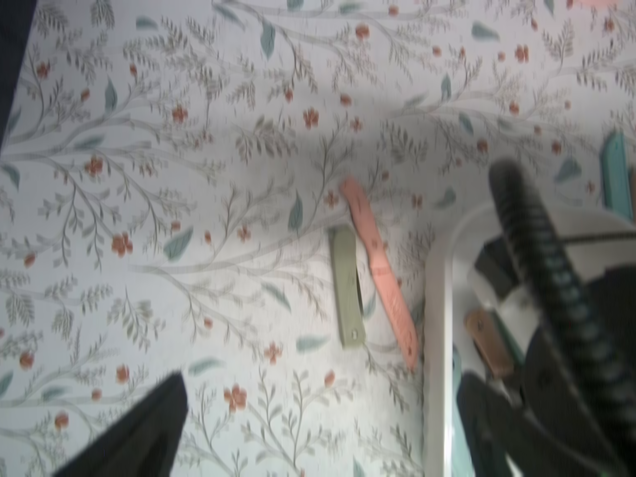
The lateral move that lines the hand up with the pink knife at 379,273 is 2.1 inches to the right.
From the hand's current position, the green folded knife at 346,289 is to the right.
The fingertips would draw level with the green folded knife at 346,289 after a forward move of 5.3 inches.
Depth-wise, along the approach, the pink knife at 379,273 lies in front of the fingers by 5.8 inches.
